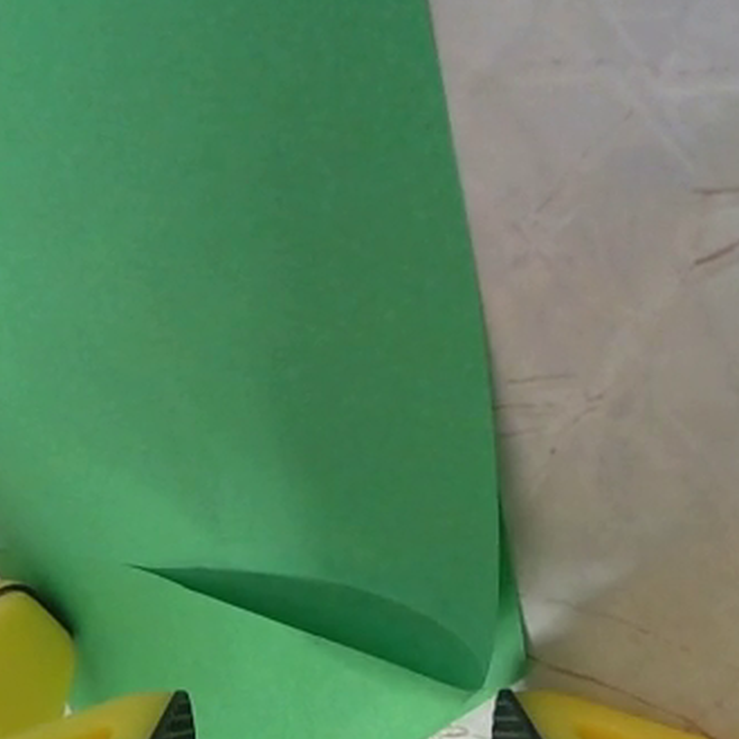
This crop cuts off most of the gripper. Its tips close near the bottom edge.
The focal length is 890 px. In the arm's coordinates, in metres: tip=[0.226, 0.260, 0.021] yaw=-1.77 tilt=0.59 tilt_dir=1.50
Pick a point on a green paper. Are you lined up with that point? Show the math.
Green paper: pixel (106, 113)
Where the gripper would land: (396, 667)
Error right in the image ≈ -0.034 m
Error up in the image ≈ 0.058 m
Image right, in the arm's axes = (cos(yaw), sin(yaw)) = (cos(-1.77), sin(-1.77)) = (-0.198, -0.980)
Image up, in the arm's axes = (-sin(yaw), cos(yaw)) = (0.980, -0.198)
Move = error right × image right + error up × image up = -0.034 × (-0.198, -0.980) + 0.058 × (0.980, -0.198) = (0.064, 0.022) m
New position = tip + move = (0.226, 0.260) + (0.064, 0.022) = (0.290, 0.282) m
Distance to move = √(0.064² + 0.022²) = 0.068 m
Lined up (within 0.02 m)? 0.068 ≥ 0.02, so no
